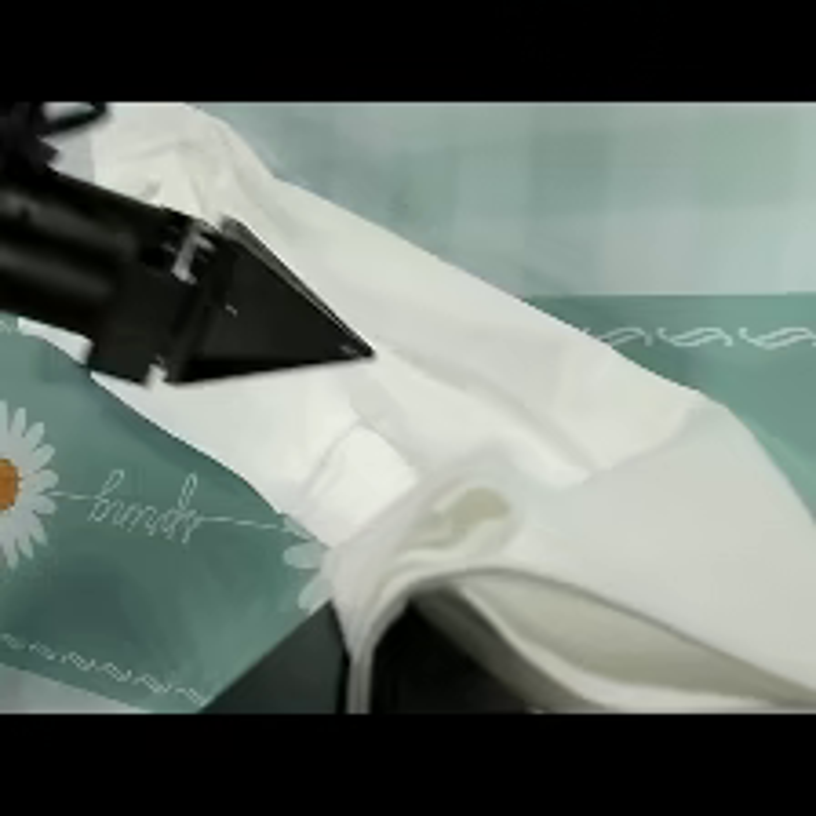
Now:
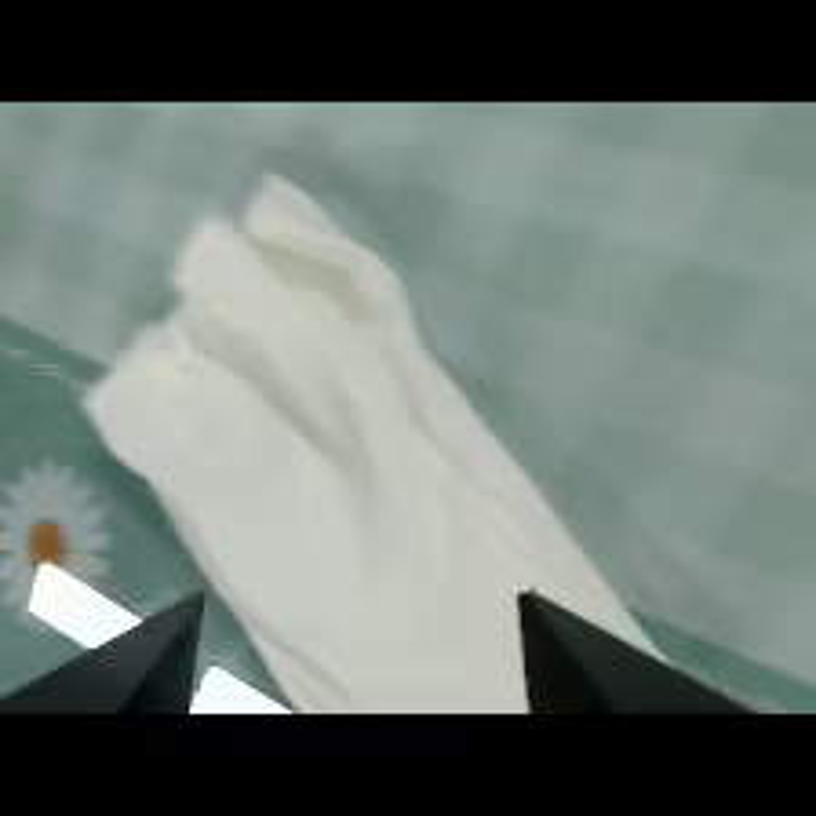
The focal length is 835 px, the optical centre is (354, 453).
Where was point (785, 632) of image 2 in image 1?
[596, 243]
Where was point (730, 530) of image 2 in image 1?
[532, 179]
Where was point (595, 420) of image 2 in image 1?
[410, 141]
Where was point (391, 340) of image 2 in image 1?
[241, 146]
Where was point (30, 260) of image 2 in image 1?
out of view
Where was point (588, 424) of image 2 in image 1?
[406, 147]
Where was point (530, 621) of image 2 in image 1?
on the gripper
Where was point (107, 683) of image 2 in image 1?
on the gripper
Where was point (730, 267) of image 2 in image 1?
out of view
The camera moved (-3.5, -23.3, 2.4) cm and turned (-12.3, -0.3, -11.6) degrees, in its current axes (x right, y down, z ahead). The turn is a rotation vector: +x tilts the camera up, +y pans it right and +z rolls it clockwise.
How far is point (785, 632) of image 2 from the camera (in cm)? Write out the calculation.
Same point in image 1: (596, 243)
Lens distortion: small
With the camera's turn undone = (596, 243) rotated by (12.3, 0.3, 11.6) degrees = (678, 99)
Disparity in y = 99 − 632 = -533 px
Pixels from centre = 99 − 453 = -354 px
Depth = (focal length × move down − pixels from centre × move ahead) ÷ disparity = (835 × (-23.3) − (-354) × 2.4) ÷ (-533) = (-19455.5 − (-849.6)) ÷ (-533) = -18605.9 ÷ (-533) = 34.9 cm
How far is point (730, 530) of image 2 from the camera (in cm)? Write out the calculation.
Same point in image 1: (532, 179)
Lens distortion: small
With the camera's turn undone = (532, 179) rotated by (12.3, 0.3, 11.6) degrees = (630, 11)
Disparity in y = 11 − 530 = -519 px
Pixels from centre = 11 − 453 = -442 px
Depth = (focal length × move down − pixels from centre × move ahead) ÷ disparity = (835 × (-23.3) − (-442) × 2.4) ÷ (-519) = (-19455.5 − (-1060.8)) ÷ (-519) = -18394.7 ÷ (-519) = 35.4 cm
